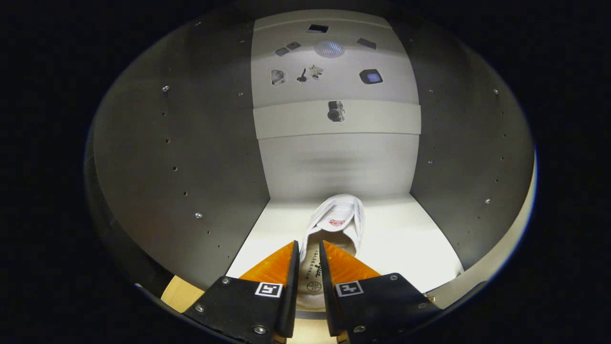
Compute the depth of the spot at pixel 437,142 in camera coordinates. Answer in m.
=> Depth: 0.202 m.
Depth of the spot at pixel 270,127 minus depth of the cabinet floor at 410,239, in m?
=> That's about 0.080 m.
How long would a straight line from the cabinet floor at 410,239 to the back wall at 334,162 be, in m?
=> Roughly 0.221 m in a straight line.
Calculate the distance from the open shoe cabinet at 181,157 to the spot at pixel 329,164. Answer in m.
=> roughly 0.257 m
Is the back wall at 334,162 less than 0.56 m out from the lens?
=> Yes
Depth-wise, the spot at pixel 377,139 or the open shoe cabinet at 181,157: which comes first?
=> The nearer one is the open shoe cabinet at 181,157.
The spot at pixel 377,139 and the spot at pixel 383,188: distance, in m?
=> It comes to 0.130 m.
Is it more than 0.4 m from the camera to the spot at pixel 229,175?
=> No
